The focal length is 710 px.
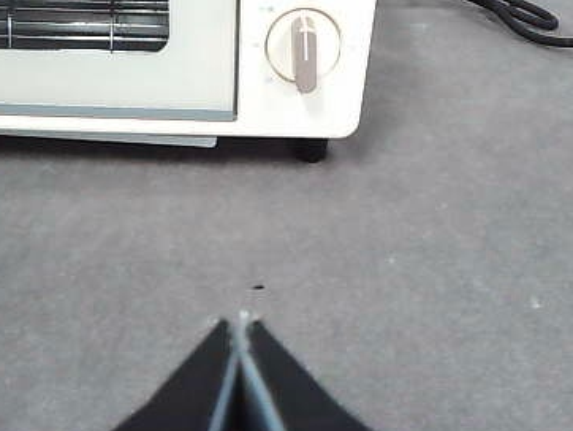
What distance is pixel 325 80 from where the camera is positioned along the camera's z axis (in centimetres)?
35.7

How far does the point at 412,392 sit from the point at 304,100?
0.157 m

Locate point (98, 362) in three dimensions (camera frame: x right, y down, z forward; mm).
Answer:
(-73, 57, 275)

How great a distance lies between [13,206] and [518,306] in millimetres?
245

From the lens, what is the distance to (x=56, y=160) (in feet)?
1.279

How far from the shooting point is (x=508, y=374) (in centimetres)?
29.0

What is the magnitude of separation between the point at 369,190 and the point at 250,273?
9.8 centimetres

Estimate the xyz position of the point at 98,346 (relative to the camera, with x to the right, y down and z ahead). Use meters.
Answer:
(-0.075, 0.052, 0.282)

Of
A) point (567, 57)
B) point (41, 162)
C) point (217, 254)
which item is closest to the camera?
point (217, 254)

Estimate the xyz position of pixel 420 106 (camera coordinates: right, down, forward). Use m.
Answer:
(0.089, -0.072, 0.480)

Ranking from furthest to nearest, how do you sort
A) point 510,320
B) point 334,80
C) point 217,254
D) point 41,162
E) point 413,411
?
point 41,162 → point 334,80 → point 217,254 → point 510,320 → point 413,411

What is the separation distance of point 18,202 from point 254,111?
0.129 metres

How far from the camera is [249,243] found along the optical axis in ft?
1.132

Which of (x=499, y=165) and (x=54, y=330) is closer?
(x=54, y=330)

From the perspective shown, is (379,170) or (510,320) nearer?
(510,320)

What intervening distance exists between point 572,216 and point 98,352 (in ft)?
0.829

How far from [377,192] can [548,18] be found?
1.073 feet

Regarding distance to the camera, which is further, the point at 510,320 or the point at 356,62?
the point at 356,62

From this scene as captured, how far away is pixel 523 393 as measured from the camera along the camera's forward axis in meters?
0.283

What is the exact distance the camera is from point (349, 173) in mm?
404

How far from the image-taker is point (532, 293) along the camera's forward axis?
331 mm

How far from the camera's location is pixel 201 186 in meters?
0.382

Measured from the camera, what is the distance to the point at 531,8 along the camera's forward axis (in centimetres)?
62.7
